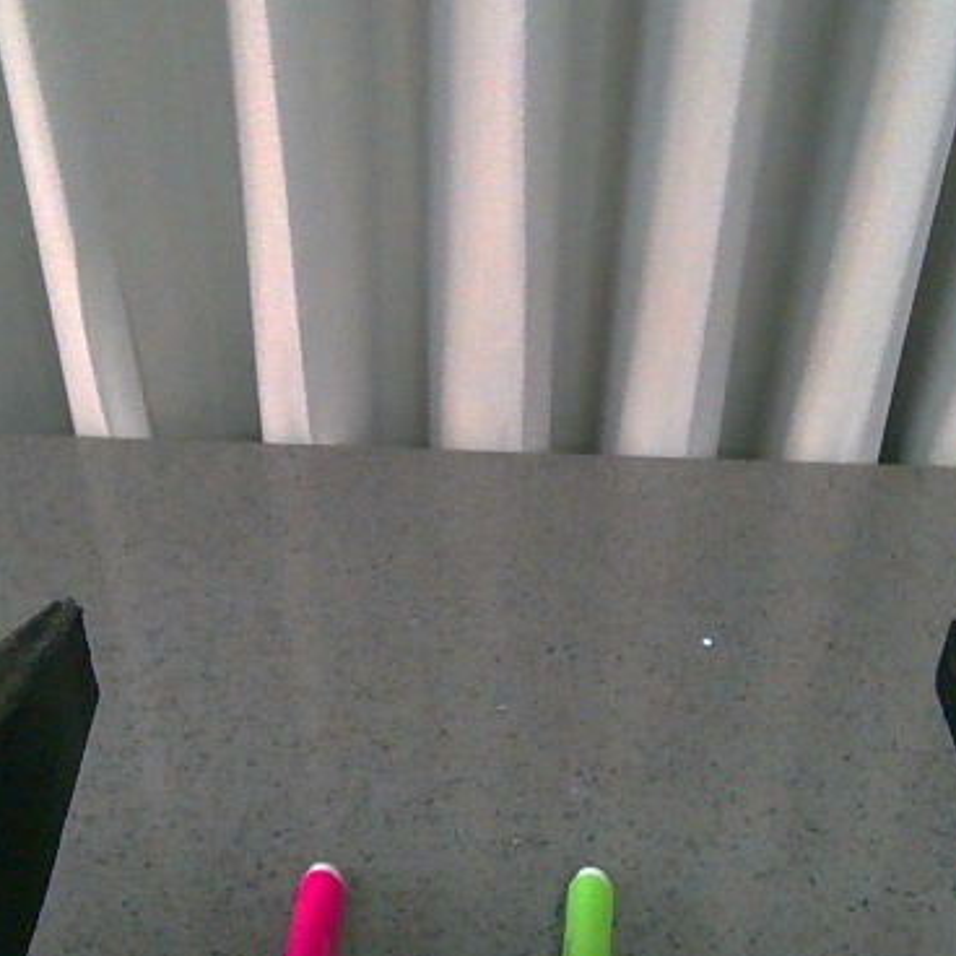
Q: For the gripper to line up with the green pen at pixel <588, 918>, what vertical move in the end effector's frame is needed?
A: Down by 26.5 cm.
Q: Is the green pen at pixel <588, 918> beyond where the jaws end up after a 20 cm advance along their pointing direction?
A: No.
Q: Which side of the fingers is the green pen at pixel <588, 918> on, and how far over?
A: Right by 5.2 cm.
